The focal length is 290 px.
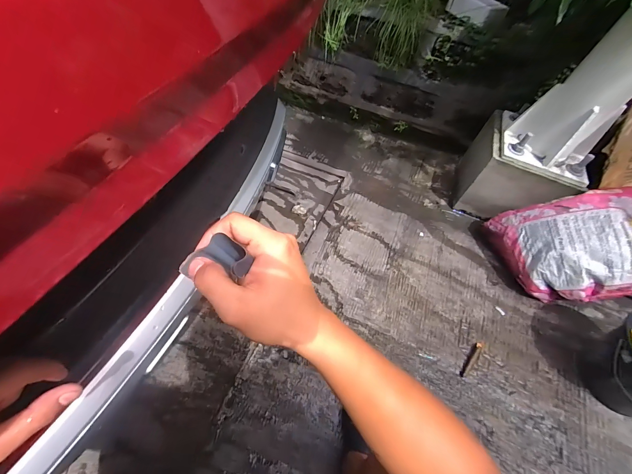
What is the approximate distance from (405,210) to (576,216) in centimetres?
57.1

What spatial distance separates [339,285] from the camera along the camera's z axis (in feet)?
3.427

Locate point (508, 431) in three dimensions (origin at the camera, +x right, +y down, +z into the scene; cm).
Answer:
(54.2, 54.8, 81.7)

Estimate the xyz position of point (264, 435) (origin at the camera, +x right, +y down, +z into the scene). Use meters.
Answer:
(-0.140, 0.537, 0.783)

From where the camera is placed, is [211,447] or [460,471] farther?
[211,447]

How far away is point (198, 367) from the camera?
2.848ft

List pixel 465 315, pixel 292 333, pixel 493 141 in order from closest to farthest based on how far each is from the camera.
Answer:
pixel 292 333 → pixel 465 315 → pixel 493 141

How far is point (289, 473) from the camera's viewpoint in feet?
2.434

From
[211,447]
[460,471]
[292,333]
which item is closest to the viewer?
[292,333]

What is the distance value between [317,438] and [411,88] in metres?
1.416

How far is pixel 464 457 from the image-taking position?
0.272m

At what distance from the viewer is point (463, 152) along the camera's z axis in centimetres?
141.1

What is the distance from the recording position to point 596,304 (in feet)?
3.626

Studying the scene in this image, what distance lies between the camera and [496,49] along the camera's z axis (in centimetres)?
115.9

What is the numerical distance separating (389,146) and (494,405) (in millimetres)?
1182

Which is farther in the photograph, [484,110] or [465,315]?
[484,110]

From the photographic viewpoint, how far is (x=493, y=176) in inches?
43.56

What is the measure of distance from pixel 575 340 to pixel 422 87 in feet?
3.679

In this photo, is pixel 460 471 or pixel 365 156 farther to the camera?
pixel 365 156

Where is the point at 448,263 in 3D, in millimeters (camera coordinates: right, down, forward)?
(508, 100, 1113)

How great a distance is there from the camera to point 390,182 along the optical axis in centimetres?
135.1

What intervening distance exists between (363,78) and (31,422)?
150.8cm

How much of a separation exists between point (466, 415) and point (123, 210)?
100.0 centimetres
